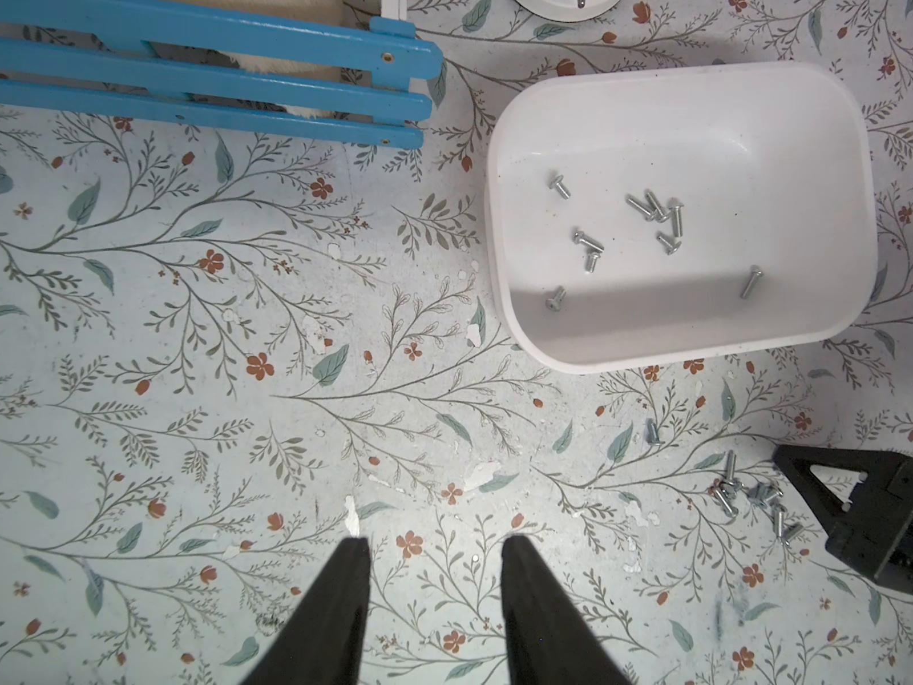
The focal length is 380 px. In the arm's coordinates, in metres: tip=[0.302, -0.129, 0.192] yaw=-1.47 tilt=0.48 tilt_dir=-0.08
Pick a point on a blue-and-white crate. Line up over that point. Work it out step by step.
Blue-and-white crate: at (383, 51)
Spot straight below the gripper: (421, 413)
Error right in the picture ≈ -0.021 m
Error up in the picture ≈ 0.182 m
Picture right, in the arm's axes = (cos(yaw), sin(yaw)) = (cos(-1.47), sin(-1.47)) = (0.101, -0.995)
Picture up, in the arm's axes = (-sin(yaw), cos(yaw)) = (0.995, 0.101)
Move = error right × picture right + error up × picture up = -0.021 × (0.101, -0.995) + 0.182 × (0.995, 0.101) = (0.179, 0.039) m
Goal = tip + move = (0.302, -0.129) + (0.179, 0.039) = (0.481, -0.090) m
Distance to move = √(0.179² + 0.039²) = 0.183 m
Lined up before the move (within 0.02 m)? 0.183 ≥ 0.02, so no
